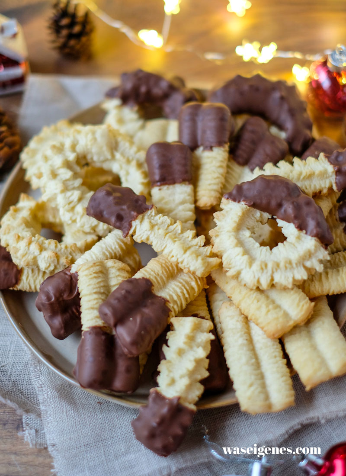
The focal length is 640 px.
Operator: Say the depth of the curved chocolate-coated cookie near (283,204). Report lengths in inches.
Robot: 11.5 in
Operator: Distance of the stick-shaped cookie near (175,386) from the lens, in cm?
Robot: 27.7 cm
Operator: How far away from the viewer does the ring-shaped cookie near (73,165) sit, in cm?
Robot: 33.6 cm
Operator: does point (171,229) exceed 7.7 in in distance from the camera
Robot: yes
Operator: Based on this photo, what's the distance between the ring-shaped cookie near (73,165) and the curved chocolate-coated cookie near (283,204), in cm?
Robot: 11.5 cm
